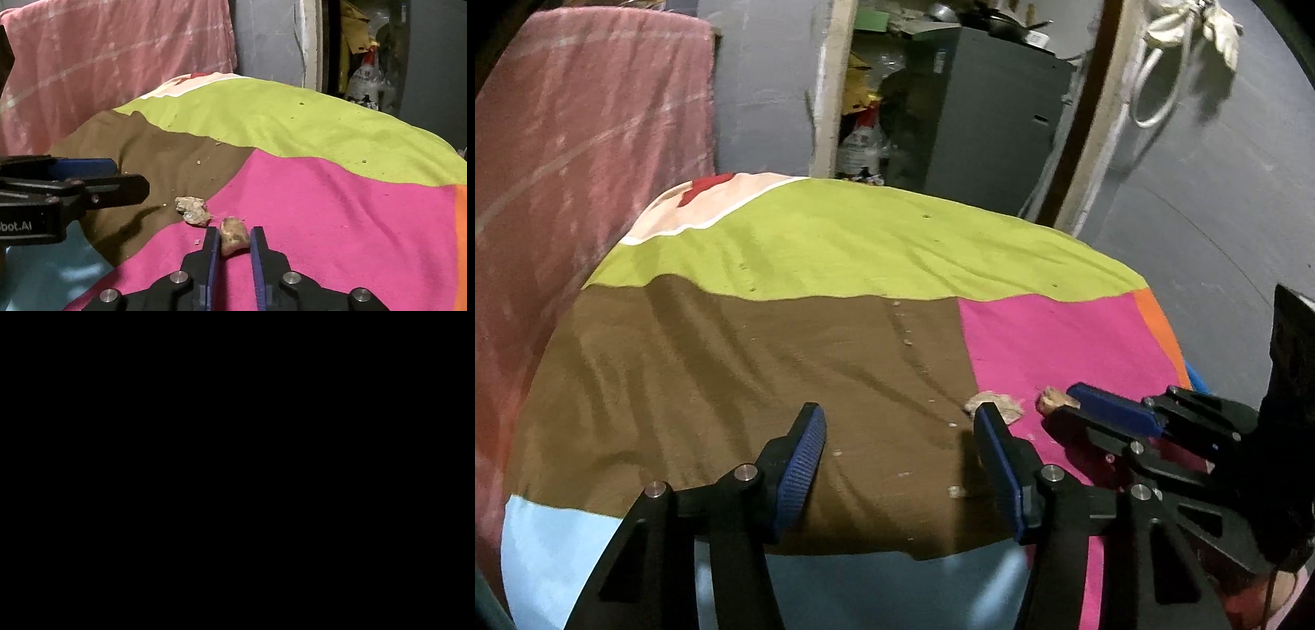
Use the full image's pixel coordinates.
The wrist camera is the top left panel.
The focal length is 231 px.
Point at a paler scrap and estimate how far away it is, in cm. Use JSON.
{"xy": [193, 210], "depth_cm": 13.6}
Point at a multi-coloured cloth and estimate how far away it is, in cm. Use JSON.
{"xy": [345, 208], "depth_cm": 12.5}
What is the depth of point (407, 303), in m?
0.071
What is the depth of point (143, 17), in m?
0.342
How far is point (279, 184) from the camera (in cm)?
15.5
